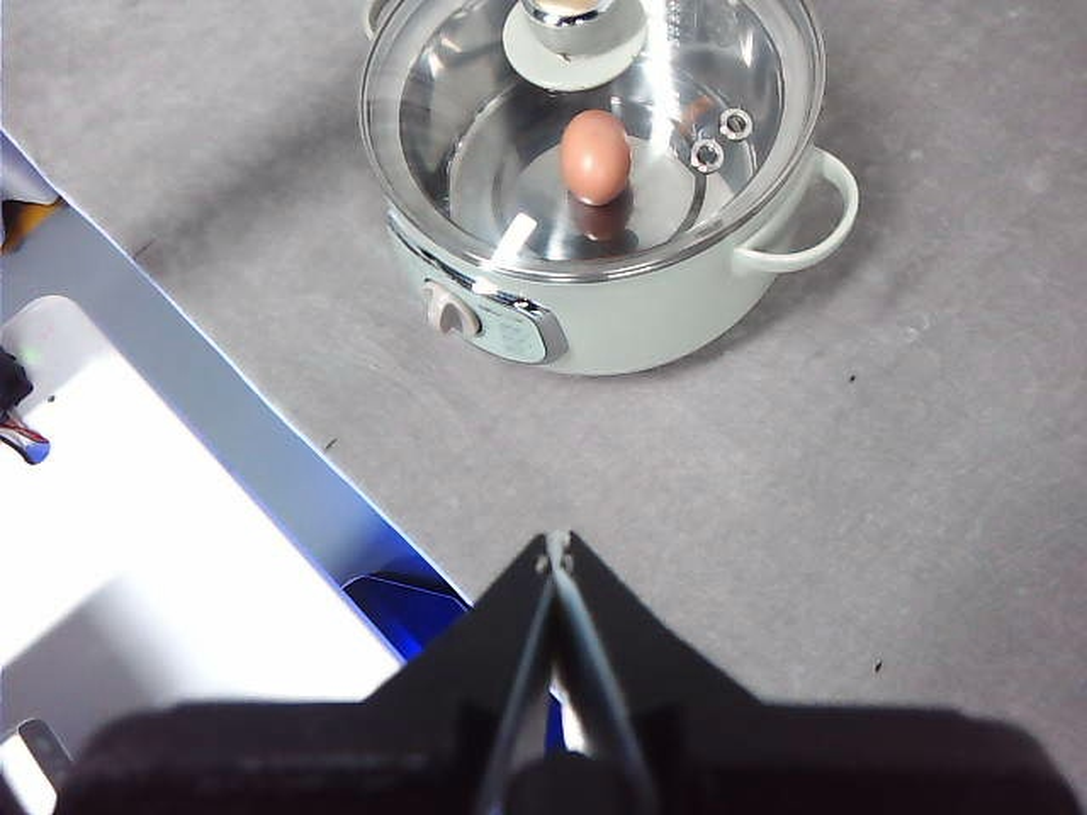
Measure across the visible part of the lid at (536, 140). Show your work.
Physical span ≈ 22.9 cm
Edge pixels: (366, 140), (809, 140)
Apparent span = 809 - 366 = 443 px
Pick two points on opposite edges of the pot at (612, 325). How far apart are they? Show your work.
Physical span ≈ 23.6 cm
Edge pixels: (382, 188), (858, 188)
Apparent span = 858 - 382 = 476 px
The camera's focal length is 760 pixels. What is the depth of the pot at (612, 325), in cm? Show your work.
Depth = focal length * physical span / apparent span = 760 * 23.6 / 476 = 37.7 cm
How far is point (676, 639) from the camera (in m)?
0.09
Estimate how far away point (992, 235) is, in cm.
48.8
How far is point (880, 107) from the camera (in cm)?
53.1
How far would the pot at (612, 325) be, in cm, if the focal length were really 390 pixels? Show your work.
Depth = focal length * physical span / apparent span = 390 * 23.6 / 476 = 19.3 cm
